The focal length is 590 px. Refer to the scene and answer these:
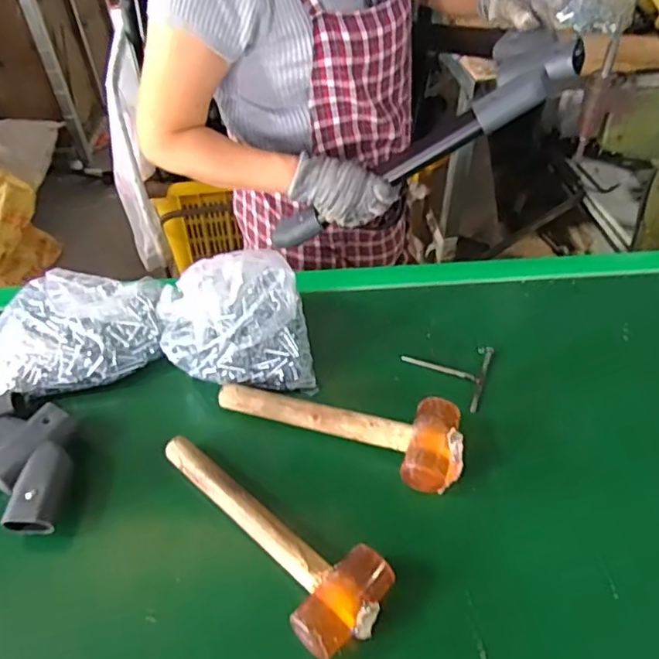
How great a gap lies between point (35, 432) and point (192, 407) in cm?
18.5

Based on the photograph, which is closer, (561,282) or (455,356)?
(455,356)

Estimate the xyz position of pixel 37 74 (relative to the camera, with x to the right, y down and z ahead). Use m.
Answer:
(-1.094, -0.955, 2.206)

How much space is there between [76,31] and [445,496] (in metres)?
2.590

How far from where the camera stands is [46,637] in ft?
1.769

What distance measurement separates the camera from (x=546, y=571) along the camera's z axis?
0.568 metres

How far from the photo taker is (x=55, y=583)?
0.580 m

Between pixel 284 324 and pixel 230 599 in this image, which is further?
pixel 284 324

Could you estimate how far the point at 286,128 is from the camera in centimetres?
84.3

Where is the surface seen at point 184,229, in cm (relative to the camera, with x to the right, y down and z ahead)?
(-38.5, -26.6, 156.3)

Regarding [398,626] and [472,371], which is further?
[472,371]

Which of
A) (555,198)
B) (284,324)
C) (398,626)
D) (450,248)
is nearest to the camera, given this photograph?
(398,626)

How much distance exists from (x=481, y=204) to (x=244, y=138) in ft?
4.594

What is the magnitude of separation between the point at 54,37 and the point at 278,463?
87.91 inches

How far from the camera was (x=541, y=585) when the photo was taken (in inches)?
21.97

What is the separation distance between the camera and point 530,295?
826 mm

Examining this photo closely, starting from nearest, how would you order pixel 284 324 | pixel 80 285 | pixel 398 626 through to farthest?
pixel 398 626
pixel 284 324
pixel 80 285

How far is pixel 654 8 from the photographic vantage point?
4.386ft

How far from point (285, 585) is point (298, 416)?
0.181 metres

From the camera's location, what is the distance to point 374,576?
53.0 cm

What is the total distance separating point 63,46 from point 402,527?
242.2 cm

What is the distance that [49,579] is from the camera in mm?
582

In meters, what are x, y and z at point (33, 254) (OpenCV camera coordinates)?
(-1.051, -0.268, 2.092)
